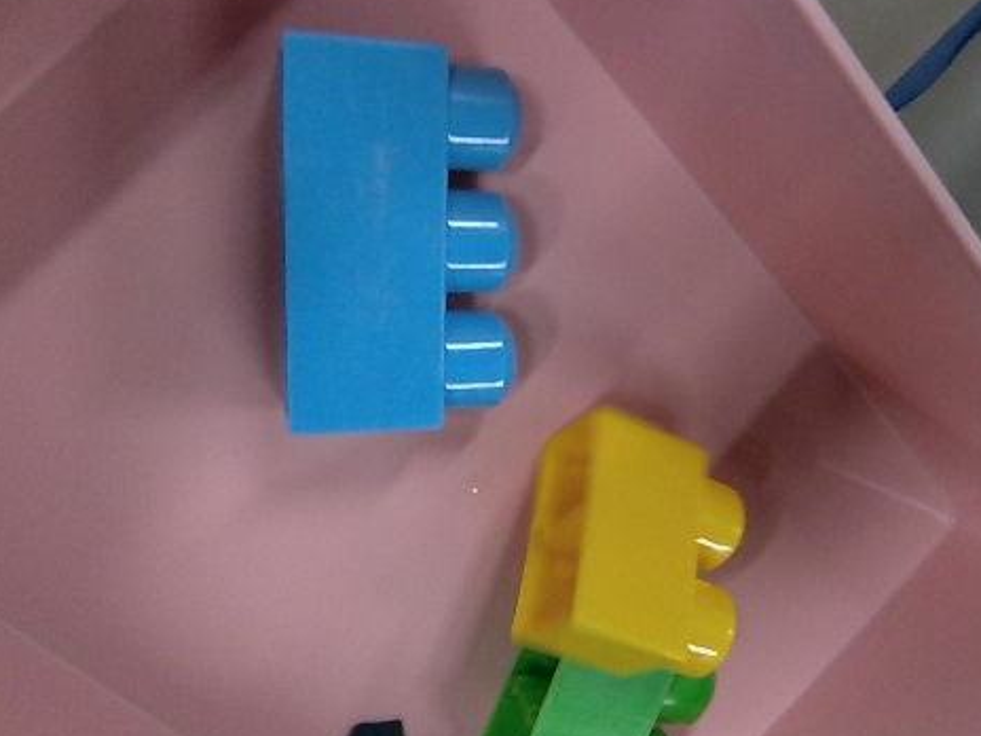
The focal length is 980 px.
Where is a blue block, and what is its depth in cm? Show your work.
Location: (383, 115)
Edge pixels: (401, 43), (401, 428)
Span in the image = 428 - 43 = 385 px
Real span ≈ 9.2 cm
Distance = focal length · real span / span in the image = 980 · 9.2 / 385 = 23.4 cm
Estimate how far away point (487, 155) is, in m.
0.24
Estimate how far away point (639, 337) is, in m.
0.30
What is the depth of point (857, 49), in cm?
31.0
